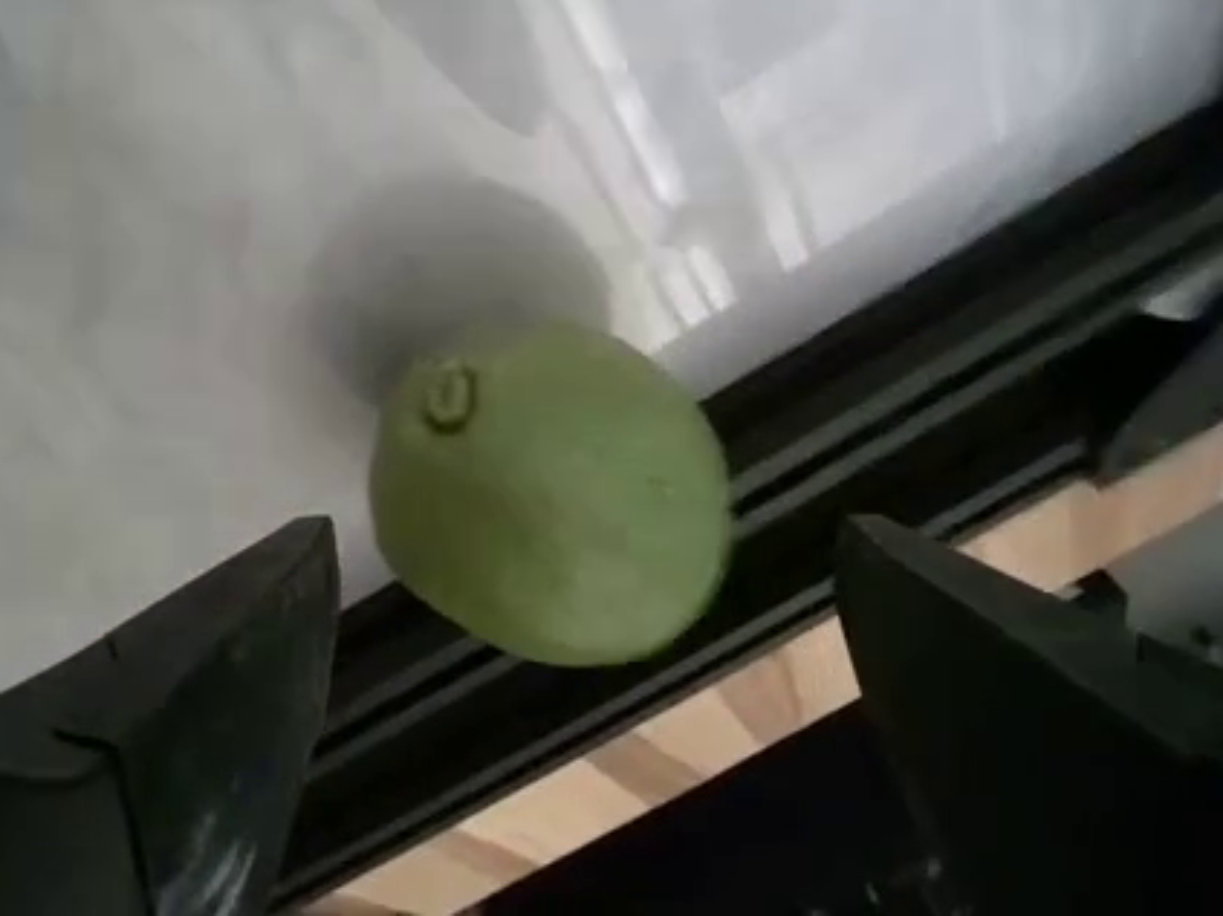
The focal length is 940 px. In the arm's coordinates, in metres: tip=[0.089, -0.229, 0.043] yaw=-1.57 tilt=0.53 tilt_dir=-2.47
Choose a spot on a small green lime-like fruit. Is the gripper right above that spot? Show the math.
Small green lime-like fruit: at (547, 489)
Where the gripper would land: (537, 463)
Error right in the image ≈ 0.001 m
Error up in the image ≈ -0.003 m
Image right, in the arm's axes = (cos(yaw), sin(yaw)) = (cos(-1.57), sin(-1.57)) = (0.001, -1.000)
Image up, in the arm's axes = (-sin(yaw), cos(yaw)) = (1.000, 0.001)
Move = error right · image right + error up · image up = 0.001 · (0.001, -1.000) + (-0.003) · (1.000, 0.001) = (-0.003, -0.001) m
Target = tip + move = (0.089, -0.229) + (-0.003, -0.001) = (0.086, -0.230) m
Length of the move = √((-0.003)² + (-0.001)²) = 0.003 m
Lined up (within 0.02 m)? 0.003 < 0.02, so yes
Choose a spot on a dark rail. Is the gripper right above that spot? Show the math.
Dark rail: at (923, 353)
Where the gripper would land: (537, 463)
Error right in the image ≈ 0.096 m
Error up in the image ≈ -0.032 m, after correcting for the viewing angle (in raw pixels, the point is above the landing spot)
Image right, in the arm's axes = (cos(yaw), sin(yaw)) = (cos(-1.57), sin(-1.57)) = (0.001, -1.000)
Image up, in the arm's axes = (-sin(yaw), cos(yaw)) = (1.000, 0.001)
Move = error right · image right + error up · image up = 0.096 · (0.001, -1.000) + (-0.032) · (1.000, 0.001) = (-0.032, -0.096) m
Target = tip + move = (0.089, -0.229) + (-0.032, -0.096) = (0.057, -0.325) m
Length of the move = √((-0.032)² + (-0.096)²) = 0.101 m
Lined up (within 0.02 m)? 0.101 ≥ 0.02, so no
